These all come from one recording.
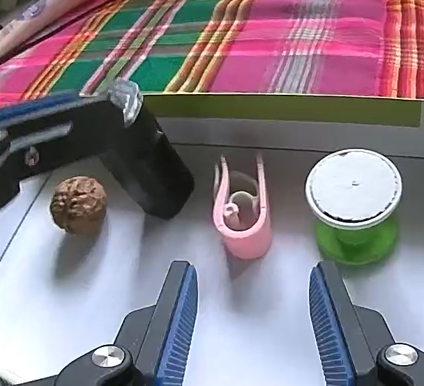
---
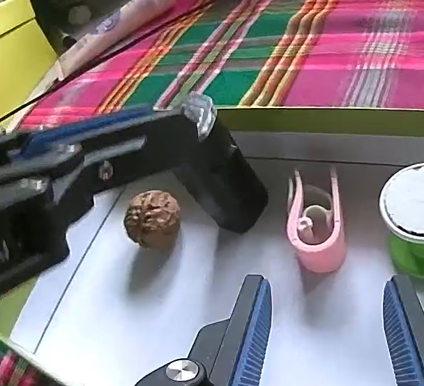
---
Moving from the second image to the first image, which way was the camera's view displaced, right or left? Right.
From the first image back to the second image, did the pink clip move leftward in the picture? No.
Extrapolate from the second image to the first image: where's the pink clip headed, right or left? Left.
